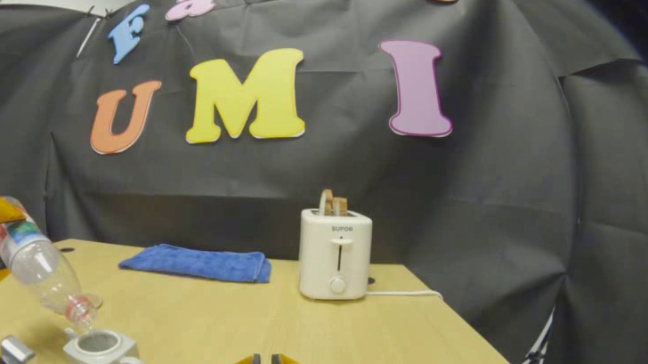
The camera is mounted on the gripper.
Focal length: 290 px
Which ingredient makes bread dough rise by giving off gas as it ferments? Yeast
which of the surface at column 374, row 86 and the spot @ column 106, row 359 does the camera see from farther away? The surface at column 374, row 86.
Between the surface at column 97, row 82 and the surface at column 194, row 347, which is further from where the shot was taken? It's the surface at column 97, row 82.
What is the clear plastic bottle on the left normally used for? Holding drinks
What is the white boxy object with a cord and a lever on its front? It is a toaster.
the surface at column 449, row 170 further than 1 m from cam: No
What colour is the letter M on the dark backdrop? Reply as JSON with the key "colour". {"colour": "yellow"}
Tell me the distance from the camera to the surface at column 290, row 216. Looks like 0.711 m.
